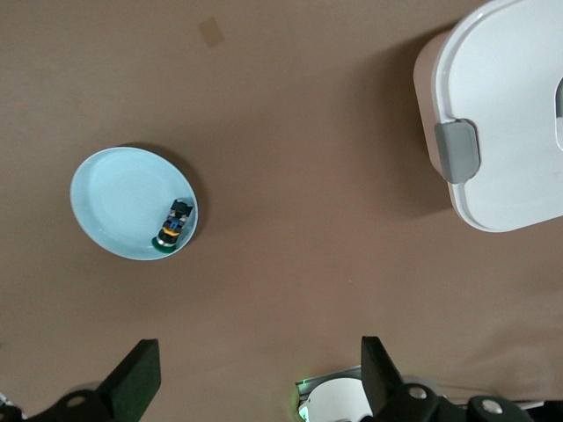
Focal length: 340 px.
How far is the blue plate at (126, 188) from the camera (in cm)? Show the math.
Actual span ≈ 18.6 cm
Edges: (73, 179), (195, 228)
Span in pixels = √((195 − 73)² + (228 − 179)²) = 131 px
Depth = focal length × actual span ÷ span in pixels = 340 × 18.6 ÷ 131 = 48.3 cm
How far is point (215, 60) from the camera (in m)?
0.439
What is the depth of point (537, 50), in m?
0.300
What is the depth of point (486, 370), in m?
0.689
